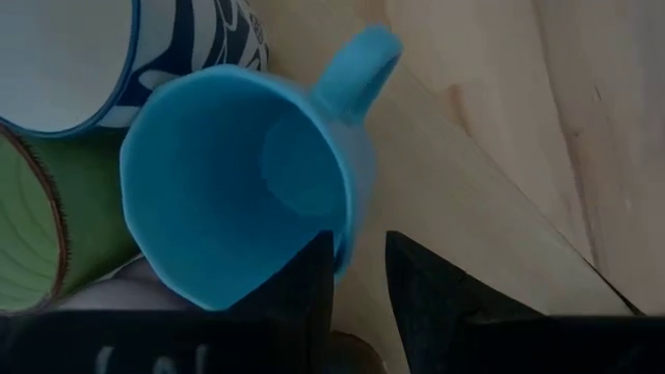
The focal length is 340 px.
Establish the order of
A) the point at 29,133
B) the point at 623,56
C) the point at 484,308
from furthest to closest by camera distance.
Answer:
the point at 623,56 → the point at 29,133 → the point at 484,308

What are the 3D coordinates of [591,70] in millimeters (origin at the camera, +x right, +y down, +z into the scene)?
(214, -101, 278)

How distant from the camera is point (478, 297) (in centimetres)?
6.4

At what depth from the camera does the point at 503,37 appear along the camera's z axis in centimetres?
28.8

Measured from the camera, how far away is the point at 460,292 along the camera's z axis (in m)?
0.066

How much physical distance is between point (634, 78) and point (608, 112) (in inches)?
1.20

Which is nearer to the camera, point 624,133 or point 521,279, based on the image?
point 521,279

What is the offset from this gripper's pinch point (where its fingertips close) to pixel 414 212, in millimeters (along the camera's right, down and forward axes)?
(35, -6, 83)

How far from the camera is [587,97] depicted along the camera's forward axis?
28.3 cm

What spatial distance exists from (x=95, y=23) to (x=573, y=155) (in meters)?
0.344

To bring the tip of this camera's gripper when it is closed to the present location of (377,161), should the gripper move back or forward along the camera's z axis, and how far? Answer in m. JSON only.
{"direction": "forward", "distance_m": 0.082}

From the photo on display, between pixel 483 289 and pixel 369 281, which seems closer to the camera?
pixel 483 289

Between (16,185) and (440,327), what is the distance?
0.485 ft

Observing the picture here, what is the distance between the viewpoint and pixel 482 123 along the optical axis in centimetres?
30.7

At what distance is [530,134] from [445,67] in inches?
3.84

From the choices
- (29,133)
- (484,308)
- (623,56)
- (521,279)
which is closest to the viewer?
(484,308)

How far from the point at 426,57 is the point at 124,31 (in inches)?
10.53

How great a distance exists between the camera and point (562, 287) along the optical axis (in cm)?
18.2

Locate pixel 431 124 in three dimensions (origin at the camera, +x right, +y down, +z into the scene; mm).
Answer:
(52, -36, 180)

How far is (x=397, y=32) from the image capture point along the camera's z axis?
1.011 feet

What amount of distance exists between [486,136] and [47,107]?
30.8 centimetres

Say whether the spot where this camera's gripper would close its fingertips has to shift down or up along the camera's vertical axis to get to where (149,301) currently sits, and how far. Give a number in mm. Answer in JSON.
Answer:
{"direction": "down", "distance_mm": 25}

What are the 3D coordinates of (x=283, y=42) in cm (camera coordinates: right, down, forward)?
(-2.9, -8.4, 19.0)

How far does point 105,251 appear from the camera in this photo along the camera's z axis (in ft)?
0.465

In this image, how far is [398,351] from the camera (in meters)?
0.212

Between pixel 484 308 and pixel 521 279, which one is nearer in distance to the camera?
pixel 484 308

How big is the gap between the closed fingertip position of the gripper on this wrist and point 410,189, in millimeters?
89
